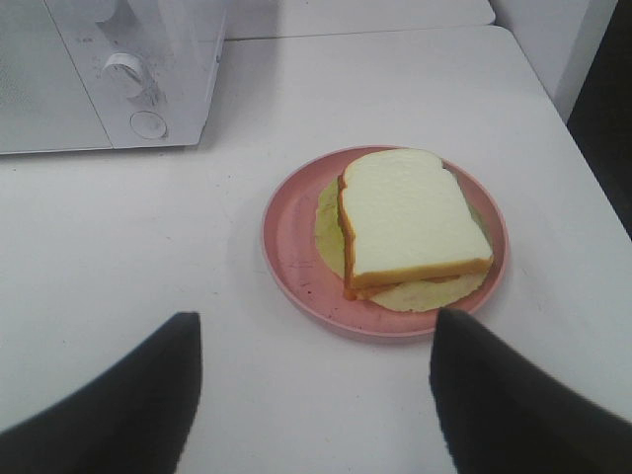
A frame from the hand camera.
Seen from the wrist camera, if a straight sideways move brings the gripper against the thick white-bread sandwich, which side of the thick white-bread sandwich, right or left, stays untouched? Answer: Right.
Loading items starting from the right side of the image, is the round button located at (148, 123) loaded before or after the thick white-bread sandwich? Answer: After.
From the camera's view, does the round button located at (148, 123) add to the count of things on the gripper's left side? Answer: Yes.
